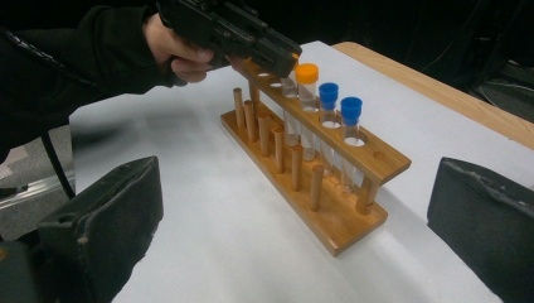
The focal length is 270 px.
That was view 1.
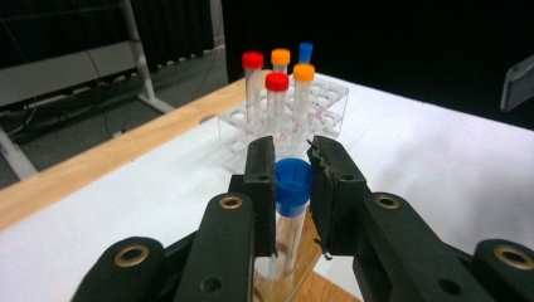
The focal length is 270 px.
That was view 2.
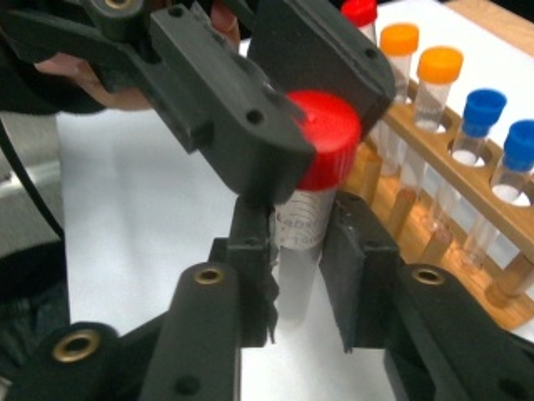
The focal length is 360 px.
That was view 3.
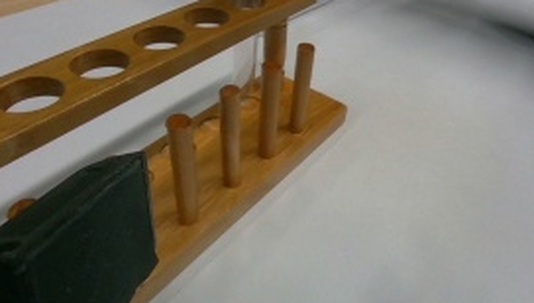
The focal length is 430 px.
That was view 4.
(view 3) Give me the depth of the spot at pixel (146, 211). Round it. 29 centimeters.
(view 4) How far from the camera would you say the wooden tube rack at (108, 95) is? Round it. 17 centimeters.
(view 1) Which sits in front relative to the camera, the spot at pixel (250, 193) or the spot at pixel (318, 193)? The spot at pixel (318, 193).
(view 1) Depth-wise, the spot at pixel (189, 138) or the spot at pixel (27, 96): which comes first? The spot at pixel (27, 96).
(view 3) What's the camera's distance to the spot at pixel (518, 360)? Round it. 5 centimeters.
